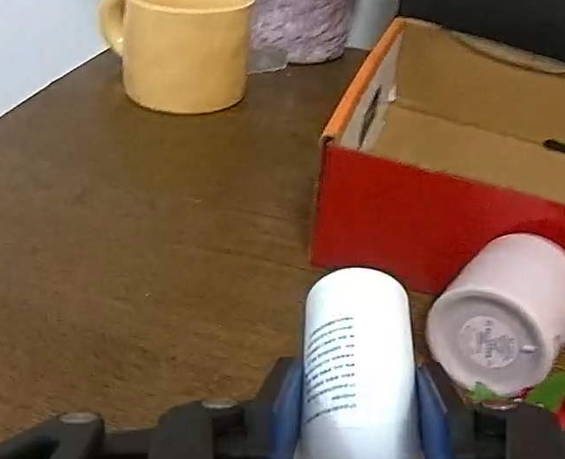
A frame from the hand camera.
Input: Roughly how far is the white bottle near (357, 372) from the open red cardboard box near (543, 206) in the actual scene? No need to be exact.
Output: 0.17 meters
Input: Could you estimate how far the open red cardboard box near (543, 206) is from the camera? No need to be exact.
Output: 0.27 meters
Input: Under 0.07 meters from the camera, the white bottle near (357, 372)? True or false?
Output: false
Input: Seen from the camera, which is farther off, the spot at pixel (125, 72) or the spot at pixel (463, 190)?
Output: the spot at pixel (125, 72)
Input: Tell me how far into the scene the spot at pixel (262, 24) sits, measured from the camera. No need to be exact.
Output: 0.56 meters
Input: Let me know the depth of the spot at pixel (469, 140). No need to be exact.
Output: 0.47 meters
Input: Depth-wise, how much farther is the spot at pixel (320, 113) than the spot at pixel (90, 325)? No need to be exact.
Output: 0.21 meters
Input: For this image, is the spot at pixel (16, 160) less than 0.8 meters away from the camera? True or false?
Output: true
